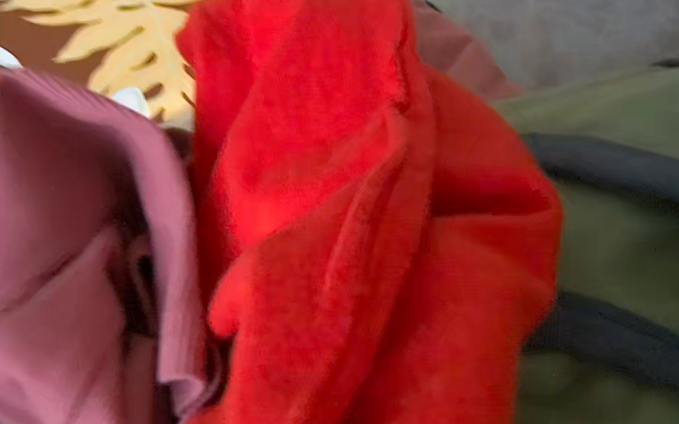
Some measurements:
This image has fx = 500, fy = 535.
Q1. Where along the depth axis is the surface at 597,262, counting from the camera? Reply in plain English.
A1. The surface at 597,262 has a depth from the camera of 4.9 inches.

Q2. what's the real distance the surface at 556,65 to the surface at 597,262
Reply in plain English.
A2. The surface at 556,65 and the surface at 597,262 are 8.2 inches apart.

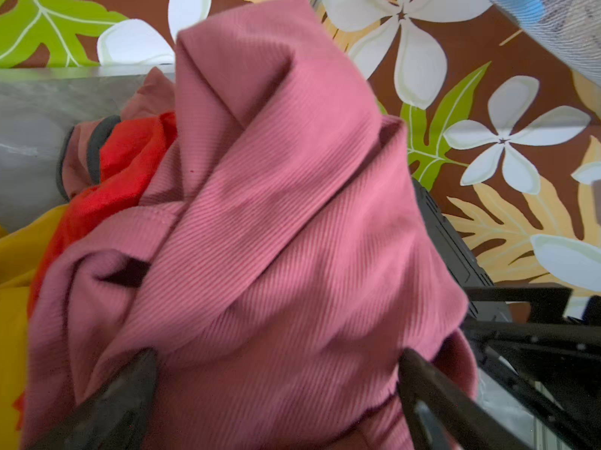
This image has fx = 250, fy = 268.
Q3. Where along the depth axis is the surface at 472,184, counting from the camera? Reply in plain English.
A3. The surface at 472,184 has a depth from the camera of 17.2 inches.

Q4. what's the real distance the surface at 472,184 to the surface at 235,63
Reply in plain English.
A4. The surface at 472,184 and the surface at 235,63 are 18.0 inches apart.

